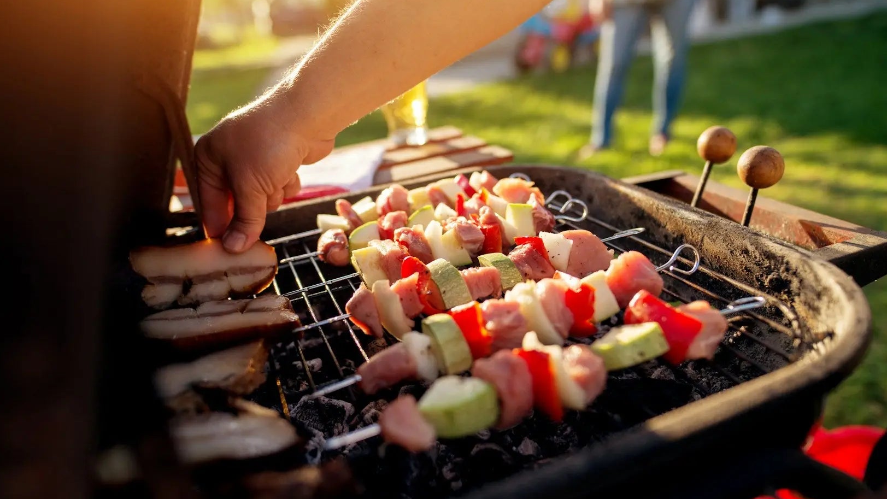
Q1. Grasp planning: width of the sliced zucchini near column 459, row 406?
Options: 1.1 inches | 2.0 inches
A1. 2.0 inches

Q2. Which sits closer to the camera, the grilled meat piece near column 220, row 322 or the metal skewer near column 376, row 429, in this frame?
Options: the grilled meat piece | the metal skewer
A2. the metal skewer

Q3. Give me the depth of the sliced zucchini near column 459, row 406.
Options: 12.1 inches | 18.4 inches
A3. 18.4 inches

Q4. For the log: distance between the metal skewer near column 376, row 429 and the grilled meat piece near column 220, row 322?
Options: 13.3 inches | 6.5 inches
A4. 6.5 inches

